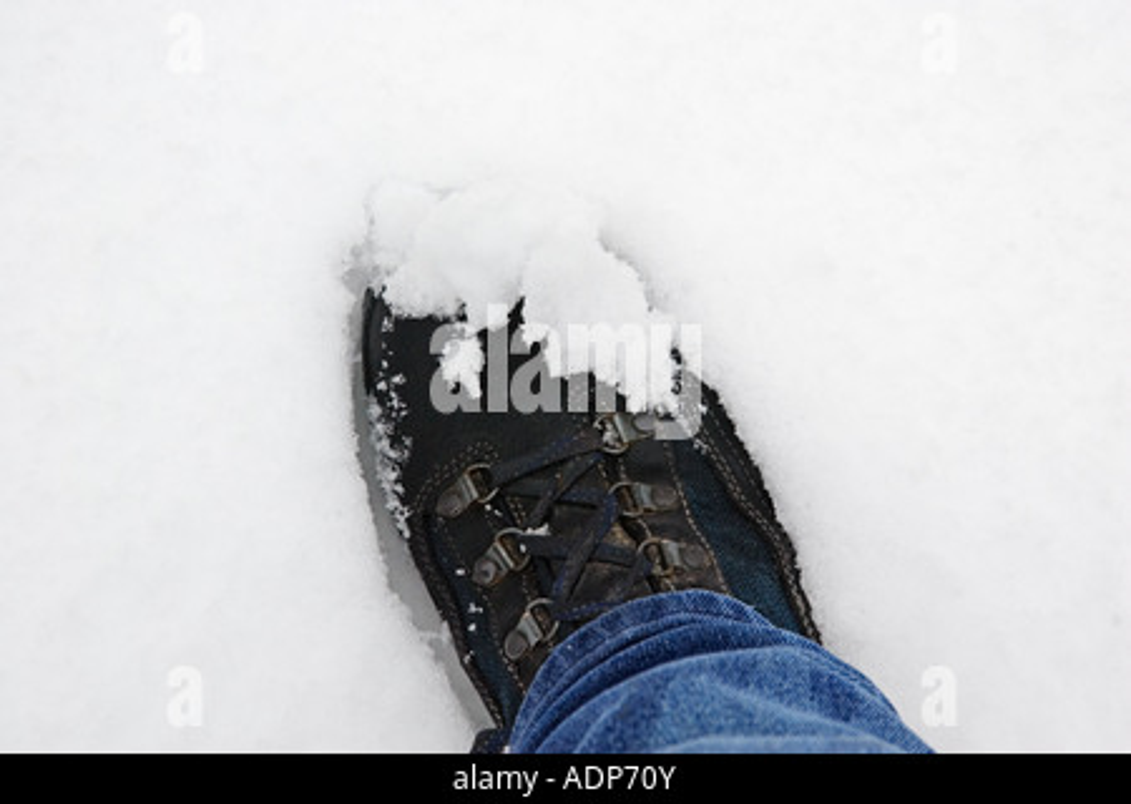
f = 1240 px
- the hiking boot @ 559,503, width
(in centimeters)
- Approximately 9.8 cm.
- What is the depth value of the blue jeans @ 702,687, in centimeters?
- Approximately 27.3 cm.
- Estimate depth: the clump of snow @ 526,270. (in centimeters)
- Approximately 35.5 cm.
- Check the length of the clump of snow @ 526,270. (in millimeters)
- Approximately 99 mm.
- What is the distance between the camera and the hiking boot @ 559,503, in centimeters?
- Approximately 36.1 cm.
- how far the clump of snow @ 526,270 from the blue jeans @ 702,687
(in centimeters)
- Approximately 13.6 cm.
